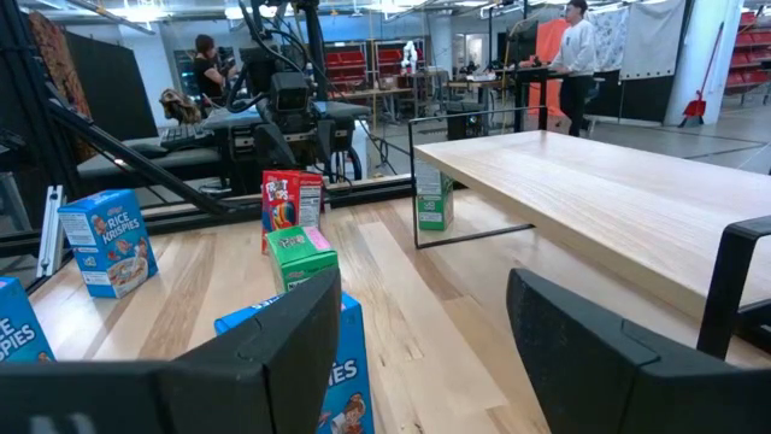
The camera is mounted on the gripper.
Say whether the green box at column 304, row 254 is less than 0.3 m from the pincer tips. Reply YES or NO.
YES
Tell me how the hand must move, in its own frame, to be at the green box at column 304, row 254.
left 0.076 m; down 0.073 m; forward 0.171 m
